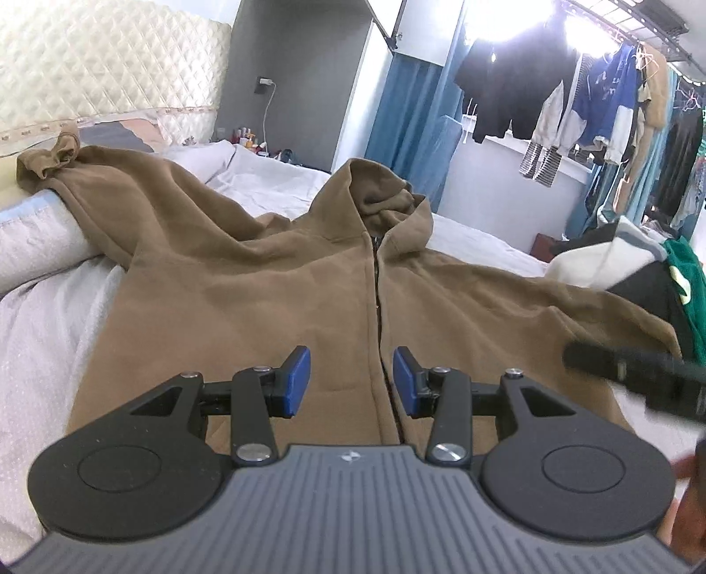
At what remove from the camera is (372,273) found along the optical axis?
483 mm

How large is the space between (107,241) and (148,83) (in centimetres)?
73.8

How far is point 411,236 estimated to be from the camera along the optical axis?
2.138ft

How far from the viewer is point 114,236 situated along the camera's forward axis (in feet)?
1.109

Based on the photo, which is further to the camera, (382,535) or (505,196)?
(505,196)

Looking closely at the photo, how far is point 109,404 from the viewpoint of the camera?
0.195 metres

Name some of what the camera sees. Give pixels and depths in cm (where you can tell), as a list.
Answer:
- white bed (40, 317)
- large brown zip hoodie (273, 291): 41.9 cm

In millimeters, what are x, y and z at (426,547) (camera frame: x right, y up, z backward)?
(11, -41, -37)

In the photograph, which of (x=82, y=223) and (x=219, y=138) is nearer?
(x=82, y=223)

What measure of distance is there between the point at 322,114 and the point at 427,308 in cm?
139.5

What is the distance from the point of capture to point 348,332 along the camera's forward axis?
0.367 metres

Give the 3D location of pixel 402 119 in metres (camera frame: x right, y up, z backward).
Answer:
(0.372, 1.164, -2.258)

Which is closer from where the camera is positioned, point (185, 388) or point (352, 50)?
point (185, 388)

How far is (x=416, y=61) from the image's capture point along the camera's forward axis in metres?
2.027

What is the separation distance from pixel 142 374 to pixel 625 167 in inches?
85.54

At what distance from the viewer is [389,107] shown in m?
2.224

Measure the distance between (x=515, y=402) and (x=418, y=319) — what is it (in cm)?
38.0

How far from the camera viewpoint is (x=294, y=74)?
144.9 centimetres
